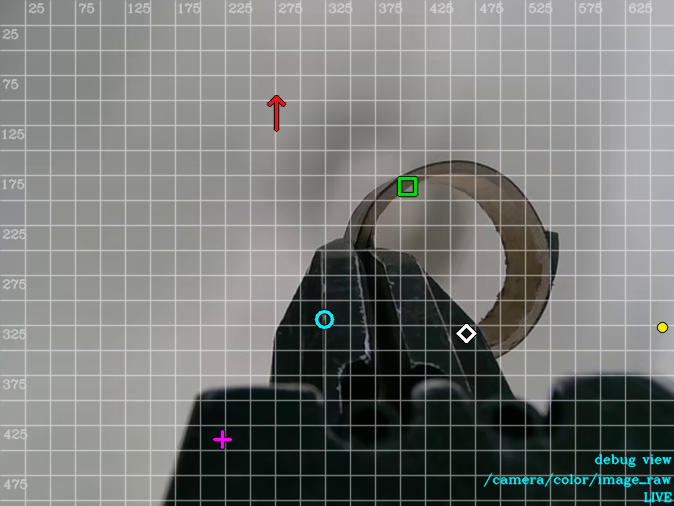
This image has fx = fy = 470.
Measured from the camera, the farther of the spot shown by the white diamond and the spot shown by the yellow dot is the spot shown by the yellow dot.
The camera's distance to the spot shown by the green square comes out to 5.1 in.
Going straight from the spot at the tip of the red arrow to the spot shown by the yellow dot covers 5.3 in.
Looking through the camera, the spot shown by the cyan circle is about 2.7 in away.
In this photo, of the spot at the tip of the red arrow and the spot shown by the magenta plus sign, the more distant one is the spot at the tip of the red arrow.
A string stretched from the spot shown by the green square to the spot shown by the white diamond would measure 2.6 in.
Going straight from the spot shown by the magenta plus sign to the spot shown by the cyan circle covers 0.9 in.
